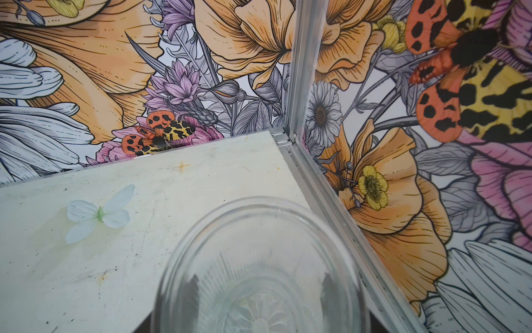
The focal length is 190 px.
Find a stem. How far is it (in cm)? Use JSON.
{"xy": [403, 121], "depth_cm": 22.0}
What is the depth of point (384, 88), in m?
0.234
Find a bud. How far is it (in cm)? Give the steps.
Pixel: (226, 89)
Endpoints: (218, 97), (238, 86)
Apparent size = sqrt((238 - 218)**2 + (97 - 86)**2) = 23 px
Actual size ~ 4.8 cm
Depth = focal length * actual size / apparent size = 190 * 4.8 / 23 = 39.7 cm
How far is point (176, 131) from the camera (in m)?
0.407
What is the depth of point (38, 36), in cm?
25.1
